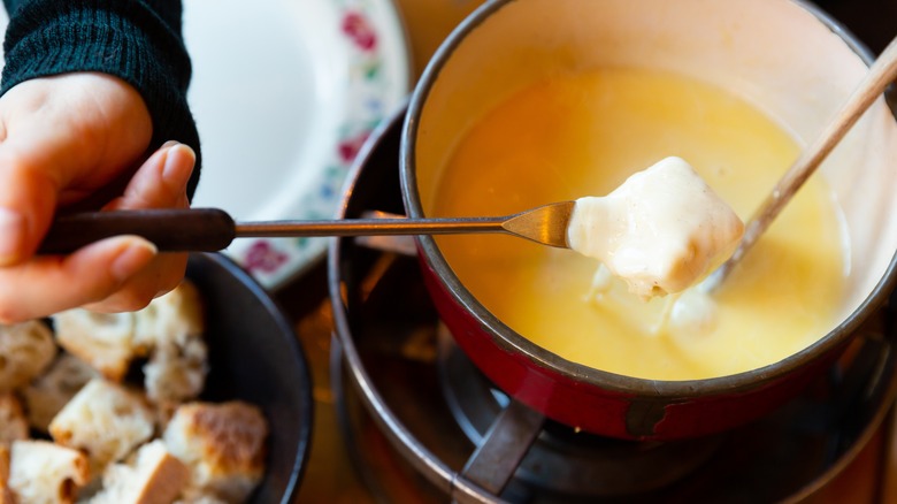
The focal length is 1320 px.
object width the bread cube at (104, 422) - 3.5 centimetres
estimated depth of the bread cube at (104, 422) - 53.1 centimetres
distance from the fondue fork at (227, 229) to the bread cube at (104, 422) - 18.2 centimetres
